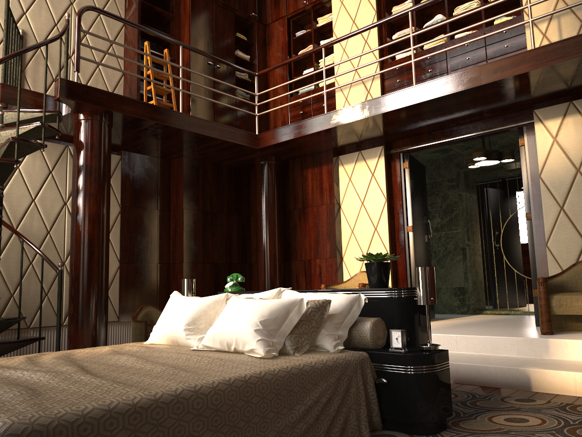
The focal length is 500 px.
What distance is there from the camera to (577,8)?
13.8 ft

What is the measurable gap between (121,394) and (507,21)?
467 cm

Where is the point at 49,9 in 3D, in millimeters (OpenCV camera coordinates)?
(-2423, -2092, 5061)

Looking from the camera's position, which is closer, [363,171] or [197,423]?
[197,423]

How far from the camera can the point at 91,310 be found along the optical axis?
4.06m

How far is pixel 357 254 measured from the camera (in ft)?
17.9

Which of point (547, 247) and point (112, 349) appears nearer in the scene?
point (112, 349)

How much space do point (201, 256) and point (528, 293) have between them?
3937 millimetres

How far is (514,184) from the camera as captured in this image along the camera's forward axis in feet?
20.7

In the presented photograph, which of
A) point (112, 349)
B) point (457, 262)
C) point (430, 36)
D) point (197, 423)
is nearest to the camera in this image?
point (197, 423)

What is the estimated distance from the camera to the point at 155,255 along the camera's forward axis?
5.64m

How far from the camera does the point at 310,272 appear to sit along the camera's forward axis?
5.78 meters

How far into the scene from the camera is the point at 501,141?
5918 mm

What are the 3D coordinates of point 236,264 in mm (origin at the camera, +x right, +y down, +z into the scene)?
(-671, 572, 6227)

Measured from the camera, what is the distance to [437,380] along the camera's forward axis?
7.53ft

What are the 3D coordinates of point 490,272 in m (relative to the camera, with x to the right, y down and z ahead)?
(2.54, 0.69, 6.40)

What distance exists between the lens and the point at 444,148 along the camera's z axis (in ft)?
20.2

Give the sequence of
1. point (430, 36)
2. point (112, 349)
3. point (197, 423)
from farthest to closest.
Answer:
point (430, 36)
point (112, 349)
point (197, 423)

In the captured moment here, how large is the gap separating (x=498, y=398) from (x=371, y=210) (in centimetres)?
273

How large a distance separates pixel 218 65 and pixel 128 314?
10.1ft

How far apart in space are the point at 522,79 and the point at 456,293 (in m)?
3.22

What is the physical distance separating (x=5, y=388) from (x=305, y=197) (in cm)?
451

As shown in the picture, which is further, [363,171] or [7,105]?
[363,171]
